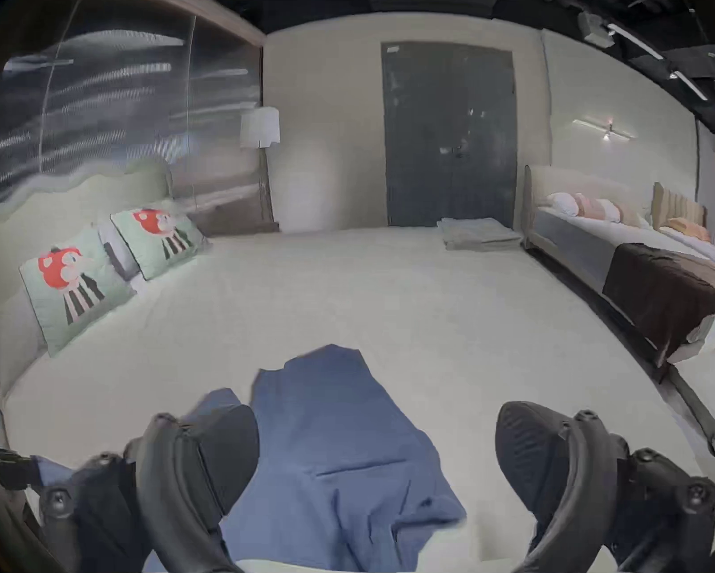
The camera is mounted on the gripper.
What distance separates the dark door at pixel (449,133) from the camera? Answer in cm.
218.5 cm.

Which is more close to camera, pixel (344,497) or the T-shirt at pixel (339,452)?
Pixel (344,497).

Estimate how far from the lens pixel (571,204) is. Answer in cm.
171.6 cm.

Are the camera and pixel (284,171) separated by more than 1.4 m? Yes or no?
Yes.

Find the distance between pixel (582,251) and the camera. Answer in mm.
1395 mm.

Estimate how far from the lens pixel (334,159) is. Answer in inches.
99.8 in.

